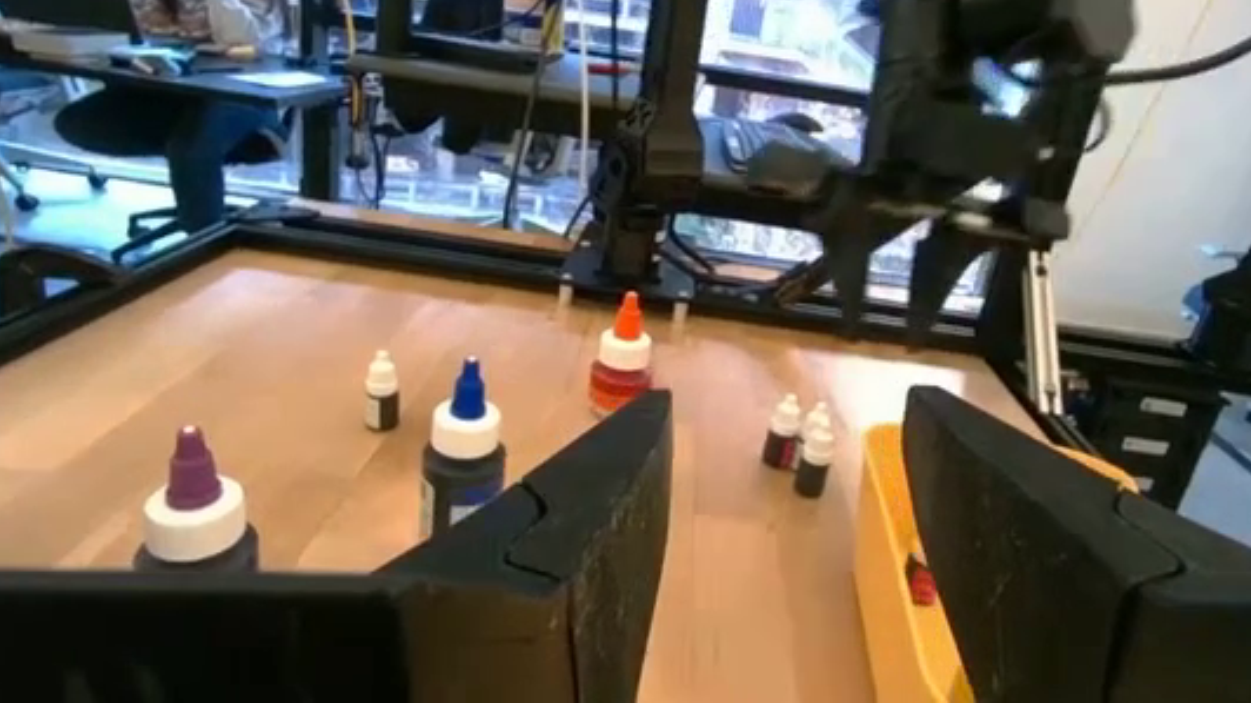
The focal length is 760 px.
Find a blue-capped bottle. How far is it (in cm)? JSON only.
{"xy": [464, 452], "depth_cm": 31.6}
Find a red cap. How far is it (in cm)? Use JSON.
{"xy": [631, 323], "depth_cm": 42.2}
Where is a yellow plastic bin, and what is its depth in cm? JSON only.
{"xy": [908, 635], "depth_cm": 27.6}
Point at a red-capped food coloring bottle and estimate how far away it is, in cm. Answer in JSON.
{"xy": [621, 370], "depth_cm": 41.6}
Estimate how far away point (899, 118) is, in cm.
40.7
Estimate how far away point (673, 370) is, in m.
0.619
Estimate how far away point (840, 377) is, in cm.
66.1
